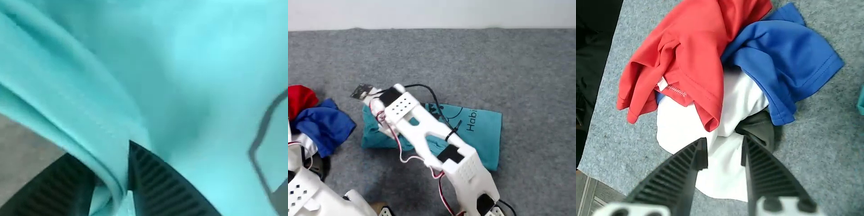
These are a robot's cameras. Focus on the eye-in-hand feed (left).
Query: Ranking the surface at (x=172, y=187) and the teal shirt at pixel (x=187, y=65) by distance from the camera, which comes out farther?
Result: teal shirt at pixel (x=187, y=65)
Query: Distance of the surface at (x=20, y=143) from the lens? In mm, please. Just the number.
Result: 166
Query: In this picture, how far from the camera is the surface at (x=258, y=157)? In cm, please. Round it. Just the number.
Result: 16
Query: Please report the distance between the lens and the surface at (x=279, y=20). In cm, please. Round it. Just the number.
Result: 13
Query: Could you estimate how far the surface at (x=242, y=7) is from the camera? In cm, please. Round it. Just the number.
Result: 13
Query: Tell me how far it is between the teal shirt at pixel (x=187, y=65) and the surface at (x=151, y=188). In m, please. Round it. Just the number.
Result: 0.06
